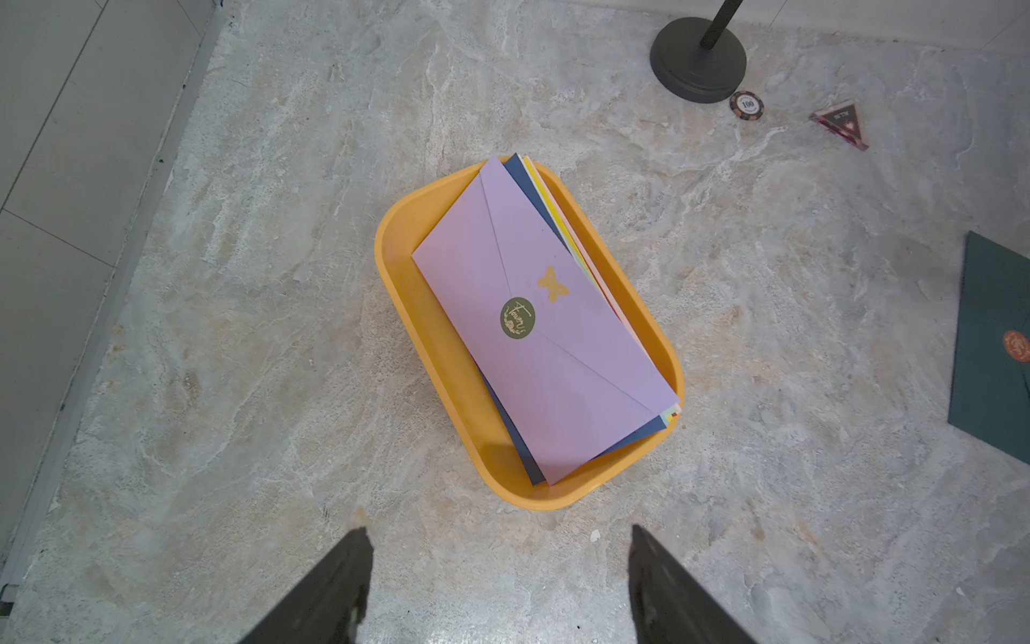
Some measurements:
If a ripple spread out evenly in all directions from the camera, which object would it pass first, the lilac envelope or the poker chip near (x=745, y=103)? the lilac envelope
Imagine walking toward the camera from a point far beyond both objects along its line of sight. Which would you reach first, the poker chip near (x=745, y=103) or the lilac envelope? the poker chip
If someone looked at this image through the back of the sheet, on which side of the poker chip near (x=745, y=103) would they see the lilac envelope, left or right? right
Which side of the poker chip near (x=745, y=103), right or left, should a spoon go if it must sit between the poker chip near (x=745, y=103) and the lilac envelope in the picture? left
Which is safer from a crop that removes the top part of the photo, the poker chip near (x=745, y=103) or the lilac envelope? the lilac envelope
